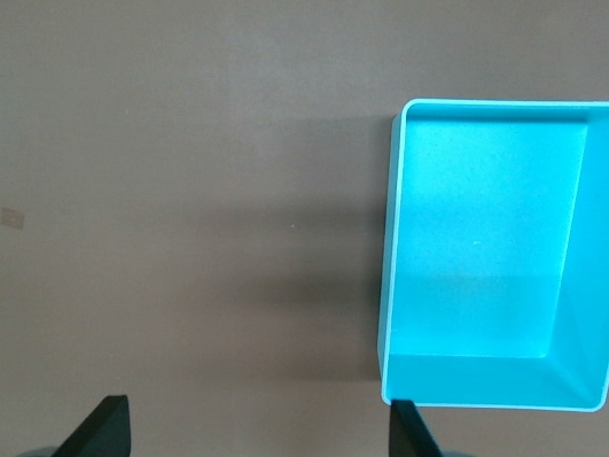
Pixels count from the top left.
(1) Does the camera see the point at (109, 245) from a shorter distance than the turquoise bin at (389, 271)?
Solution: No.
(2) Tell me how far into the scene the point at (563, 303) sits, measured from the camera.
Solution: 0.543 m.
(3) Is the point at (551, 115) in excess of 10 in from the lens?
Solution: Yes.
